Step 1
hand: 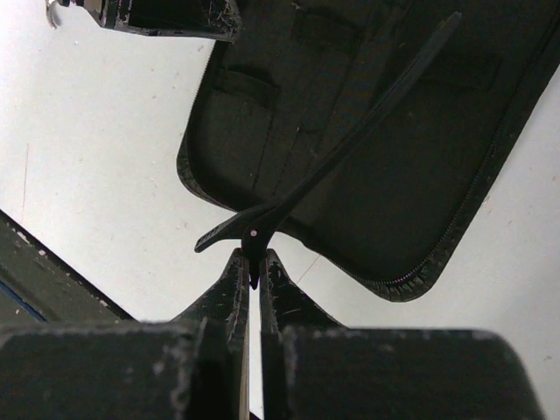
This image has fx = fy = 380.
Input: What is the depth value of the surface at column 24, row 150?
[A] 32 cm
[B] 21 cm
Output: [A] 32 cm
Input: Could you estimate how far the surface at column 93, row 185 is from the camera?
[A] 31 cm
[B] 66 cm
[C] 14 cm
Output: [A] 31 cm
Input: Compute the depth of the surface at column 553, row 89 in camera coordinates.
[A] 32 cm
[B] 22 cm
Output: [B] 22 cm
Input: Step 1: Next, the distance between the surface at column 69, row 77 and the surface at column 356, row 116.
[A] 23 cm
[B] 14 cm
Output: [A] 23 cm
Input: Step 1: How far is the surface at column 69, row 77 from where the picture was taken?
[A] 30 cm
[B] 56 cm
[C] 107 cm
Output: [A] 30 cm
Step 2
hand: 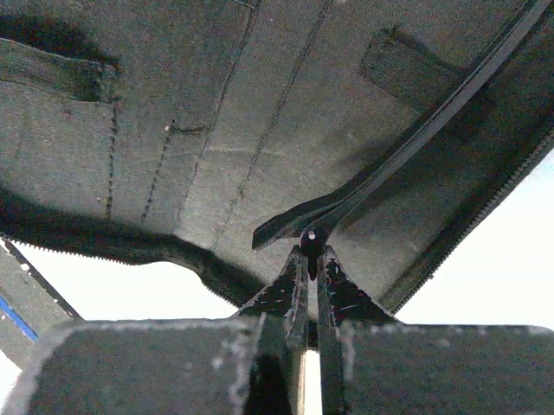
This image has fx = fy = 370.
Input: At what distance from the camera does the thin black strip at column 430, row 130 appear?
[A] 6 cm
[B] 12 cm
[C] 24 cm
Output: [B] 12 cm
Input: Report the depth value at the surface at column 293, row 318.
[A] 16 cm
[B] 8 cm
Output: [B] 8 cm
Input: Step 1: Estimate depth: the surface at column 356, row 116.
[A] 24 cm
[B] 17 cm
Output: [A] 24 cm
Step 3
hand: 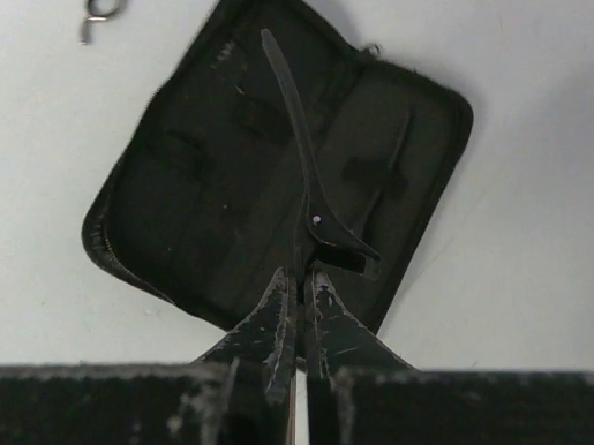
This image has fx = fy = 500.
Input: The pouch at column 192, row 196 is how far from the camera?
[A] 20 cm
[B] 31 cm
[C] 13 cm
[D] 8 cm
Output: [B] 31 cm
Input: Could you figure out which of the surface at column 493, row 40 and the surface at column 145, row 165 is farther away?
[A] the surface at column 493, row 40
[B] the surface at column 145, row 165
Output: [A] the surface at column 493, row 40
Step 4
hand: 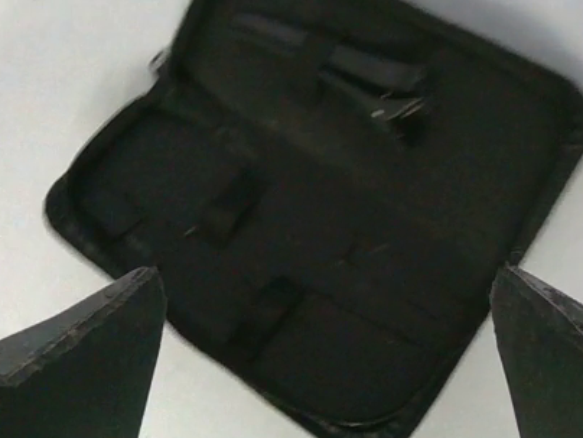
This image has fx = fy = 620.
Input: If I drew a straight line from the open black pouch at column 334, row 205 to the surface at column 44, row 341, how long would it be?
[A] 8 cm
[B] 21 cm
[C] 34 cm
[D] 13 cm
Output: [B] 21 cm
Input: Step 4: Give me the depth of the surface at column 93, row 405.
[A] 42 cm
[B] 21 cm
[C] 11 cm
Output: [C] 11 cm
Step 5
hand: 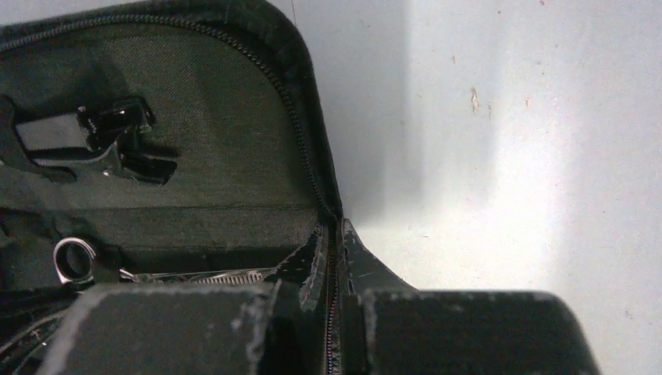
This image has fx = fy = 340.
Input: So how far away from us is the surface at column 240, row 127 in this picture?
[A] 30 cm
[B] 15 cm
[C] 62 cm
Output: [B] 15 cm
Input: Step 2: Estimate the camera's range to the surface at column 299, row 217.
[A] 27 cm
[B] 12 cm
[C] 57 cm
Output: [B] 12 cm
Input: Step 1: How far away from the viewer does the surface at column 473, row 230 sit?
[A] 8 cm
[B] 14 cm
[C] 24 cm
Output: [C] 24 cm
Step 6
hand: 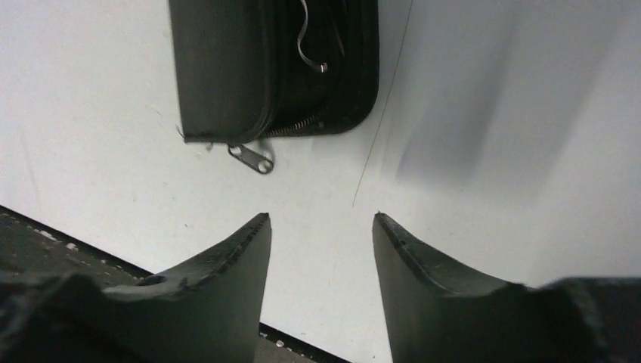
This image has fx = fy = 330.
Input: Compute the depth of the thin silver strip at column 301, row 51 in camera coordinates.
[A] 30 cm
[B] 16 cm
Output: [B] 16 cm
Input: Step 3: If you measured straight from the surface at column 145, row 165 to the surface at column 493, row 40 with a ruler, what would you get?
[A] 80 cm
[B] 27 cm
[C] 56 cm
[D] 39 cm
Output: [B] 27 cm
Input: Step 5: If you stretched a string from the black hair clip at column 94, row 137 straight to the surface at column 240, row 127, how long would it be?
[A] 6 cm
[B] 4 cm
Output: [A] 6 cm
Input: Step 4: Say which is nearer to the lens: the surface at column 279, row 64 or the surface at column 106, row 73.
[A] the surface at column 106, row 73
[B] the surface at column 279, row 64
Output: [B] the surface at column 279, row 64
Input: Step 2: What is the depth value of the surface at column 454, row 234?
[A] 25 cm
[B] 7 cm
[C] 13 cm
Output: [C] 13 cm
